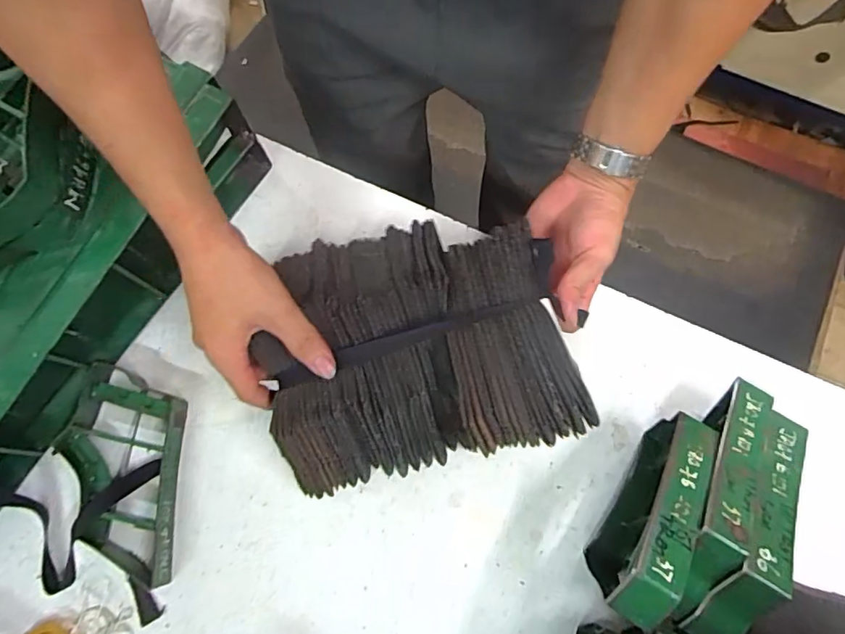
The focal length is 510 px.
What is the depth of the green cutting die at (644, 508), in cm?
38.2
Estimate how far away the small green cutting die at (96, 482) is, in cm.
43.5
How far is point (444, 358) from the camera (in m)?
0.365
